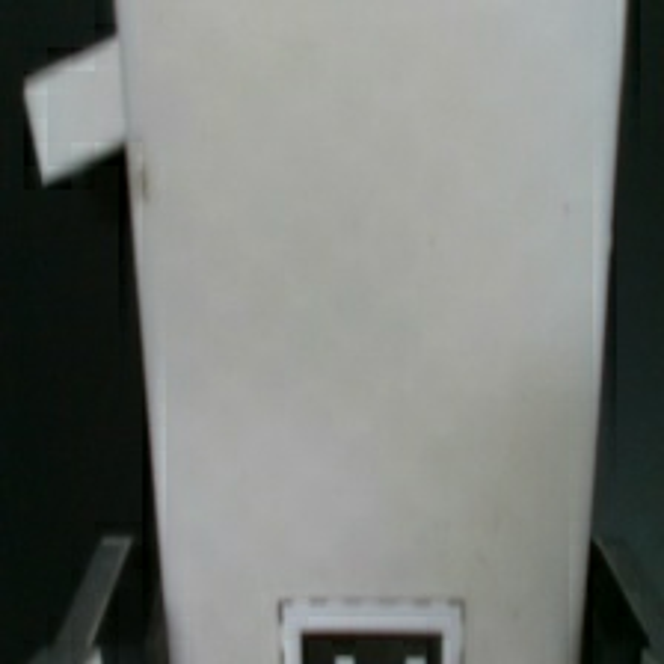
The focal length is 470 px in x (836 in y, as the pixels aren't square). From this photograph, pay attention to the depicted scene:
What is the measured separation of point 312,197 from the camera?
0.060 meters

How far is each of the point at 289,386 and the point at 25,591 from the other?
0.267 metres

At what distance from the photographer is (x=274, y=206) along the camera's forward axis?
0.060 metres

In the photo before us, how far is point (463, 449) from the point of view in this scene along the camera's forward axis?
0.065 m

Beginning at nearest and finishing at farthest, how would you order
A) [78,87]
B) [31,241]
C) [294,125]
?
[294,125] → [78,87] → [31,241]

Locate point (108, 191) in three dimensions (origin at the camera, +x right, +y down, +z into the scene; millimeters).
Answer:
(-109, -36, 225)

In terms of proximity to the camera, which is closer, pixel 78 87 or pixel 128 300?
pixel 78 87

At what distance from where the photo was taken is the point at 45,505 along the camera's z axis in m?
0.250

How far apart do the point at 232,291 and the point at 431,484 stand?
0.031m

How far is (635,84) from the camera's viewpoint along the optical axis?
21.4cm

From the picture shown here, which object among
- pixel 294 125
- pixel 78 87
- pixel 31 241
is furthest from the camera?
pixel 31 241

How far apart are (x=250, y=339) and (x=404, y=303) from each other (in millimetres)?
21

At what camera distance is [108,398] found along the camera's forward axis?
0.240 metres

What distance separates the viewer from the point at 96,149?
194 millimetres

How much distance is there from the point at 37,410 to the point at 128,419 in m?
0.047

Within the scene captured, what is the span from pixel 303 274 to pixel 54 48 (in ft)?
0.686

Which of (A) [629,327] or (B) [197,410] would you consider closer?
(B) [197,410]

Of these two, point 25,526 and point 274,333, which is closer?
point 274,333

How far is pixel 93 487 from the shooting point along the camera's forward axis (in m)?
0.248

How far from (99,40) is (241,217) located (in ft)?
0.630

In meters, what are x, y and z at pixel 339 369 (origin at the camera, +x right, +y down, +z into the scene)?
(0.000, 0.003, 0.064)

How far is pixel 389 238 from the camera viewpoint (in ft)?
0.199

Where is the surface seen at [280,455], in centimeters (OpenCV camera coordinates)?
(-0.8, 1.0, 6.6)
